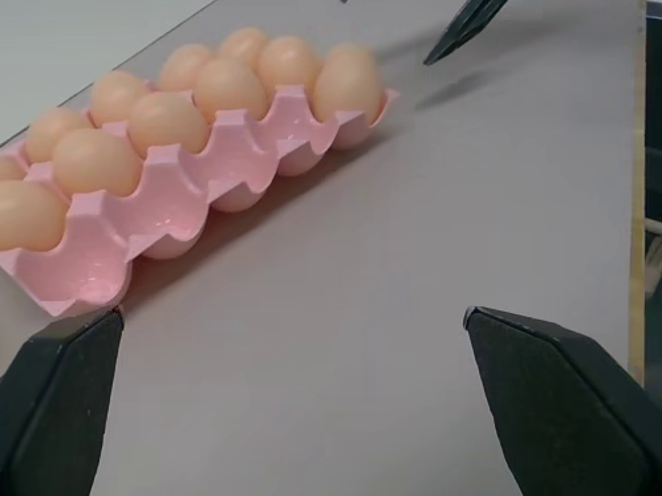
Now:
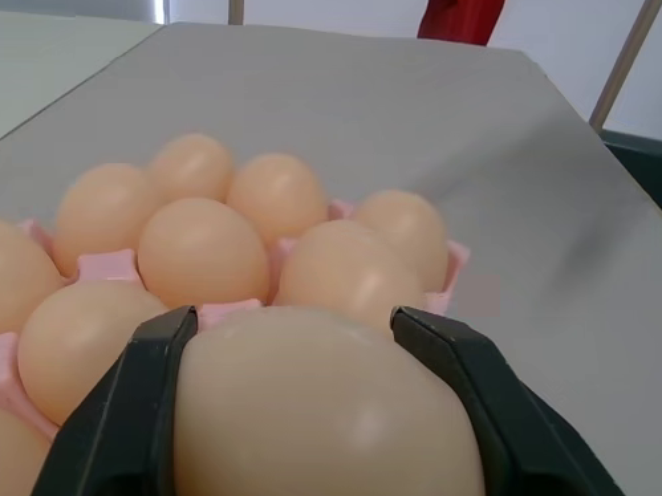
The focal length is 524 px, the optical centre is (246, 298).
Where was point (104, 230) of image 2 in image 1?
[182, 80]
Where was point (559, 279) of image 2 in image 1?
[491, 121]
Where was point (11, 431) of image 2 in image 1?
[120, 144]
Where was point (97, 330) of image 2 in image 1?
[159, 111]
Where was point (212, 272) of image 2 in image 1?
[225, 96]
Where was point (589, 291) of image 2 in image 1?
[508, 128]
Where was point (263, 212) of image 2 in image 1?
[273, 71]
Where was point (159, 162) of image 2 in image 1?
[224, 46]
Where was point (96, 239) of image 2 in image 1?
[177, 85]
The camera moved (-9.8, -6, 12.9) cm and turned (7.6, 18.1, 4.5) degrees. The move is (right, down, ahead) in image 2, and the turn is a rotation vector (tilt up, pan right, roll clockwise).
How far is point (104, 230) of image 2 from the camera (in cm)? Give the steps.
Same point in image 1: (182, 80)
Lens distortion: small
Without the rotation = (182, 80) rotated by (-7.6, -18.1, -4.5) degrees = (-7, 154)
Shift in x = -7 - 104 = -111 px
Pixels from centre = -7 - 246 = -253 px
Depth = (focal length × move right - pixels from centre × move ahead) / shift = (524 × (-9.8) - (-253) × 12.9) / (-111) = (-5135.2 - (-3263.7)) / (-111) = -1871.5 / (-111) = 16.9 cm
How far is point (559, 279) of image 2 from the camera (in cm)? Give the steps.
Same point in image 1: (491, 121)
Lens distortion: small
Without the rotation = (491, 121) rotated by (-7.6, -18.1, -4.5) degrees = (295, 197)
Shift in x = 295 - 559 = -264 px
Pixels from centre = 295 - 246 = 49 px
Depth = (focal length × move right - pixels from centre × move ahead) / shift = (524 × (-9.8) - 49 × 12.9) / (-264) = (-5135.2 - 632.1) / (-264) = -5767.3 / (-264) = 21.8 cm
